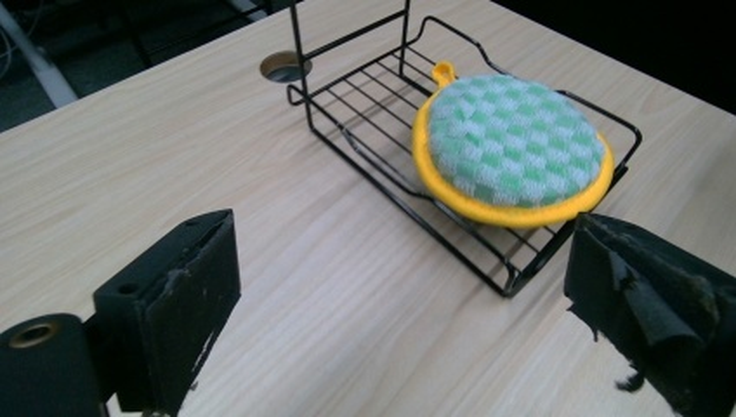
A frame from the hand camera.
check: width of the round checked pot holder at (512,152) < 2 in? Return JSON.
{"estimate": false}
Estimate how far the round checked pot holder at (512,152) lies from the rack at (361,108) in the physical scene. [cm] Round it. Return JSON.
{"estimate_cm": 15}
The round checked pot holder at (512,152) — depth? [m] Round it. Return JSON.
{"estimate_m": 0.21}
